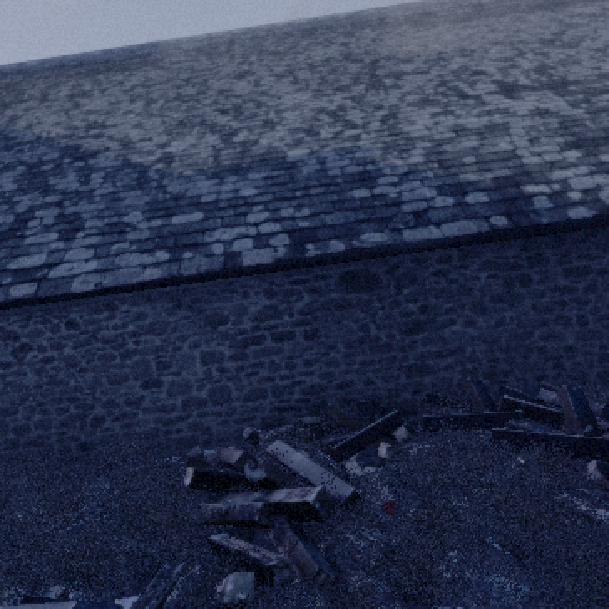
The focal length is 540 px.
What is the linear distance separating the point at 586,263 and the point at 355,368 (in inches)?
150

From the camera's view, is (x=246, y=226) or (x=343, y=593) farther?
(x=246, y=226)

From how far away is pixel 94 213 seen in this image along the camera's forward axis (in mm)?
9127

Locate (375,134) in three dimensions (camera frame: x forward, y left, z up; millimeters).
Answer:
(9901, -1331, 3245)

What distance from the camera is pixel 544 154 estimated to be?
358 inches

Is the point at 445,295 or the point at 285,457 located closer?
the point at 285,457

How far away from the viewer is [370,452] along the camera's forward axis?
25.3 feet

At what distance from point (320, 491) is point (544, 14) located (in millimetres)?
13267

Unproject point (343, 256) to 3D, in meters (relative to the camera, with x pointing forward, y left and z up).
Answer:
(8.04, -0.57, 0.75)

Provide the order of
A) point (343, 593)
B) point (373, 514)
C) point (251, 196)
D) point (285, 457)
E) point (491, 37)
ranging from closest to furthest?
point (343, 593) → point (373, 514) → point (285, 457) → point (251, 196) → point (491, 37)

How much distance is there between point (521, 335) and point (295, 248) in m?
3.64

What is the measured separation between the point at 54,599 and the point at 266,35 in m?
13.1

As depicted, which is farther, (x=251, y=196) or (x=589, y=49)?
(x=589, y=49)

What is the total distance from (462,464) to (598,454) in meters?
1.39

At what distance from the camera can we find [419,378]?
8486 millimetres

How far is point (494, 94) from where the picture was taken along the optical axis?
414 inches

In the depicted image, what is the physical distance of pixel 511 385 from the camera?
8.53 m

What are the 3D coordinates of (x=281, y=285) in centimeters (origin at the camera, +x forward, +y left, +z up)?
(825, 37, 33)

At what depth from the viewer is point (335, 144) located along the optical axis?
9.81 m

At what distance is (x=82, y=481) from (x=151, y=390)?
1522 mm

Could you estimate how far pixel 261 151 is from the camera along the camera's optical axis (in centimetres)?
988

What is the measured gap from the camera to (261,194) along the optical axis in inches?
356

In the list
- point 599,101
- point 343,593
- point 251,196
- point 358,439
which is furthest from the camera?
point 599,101
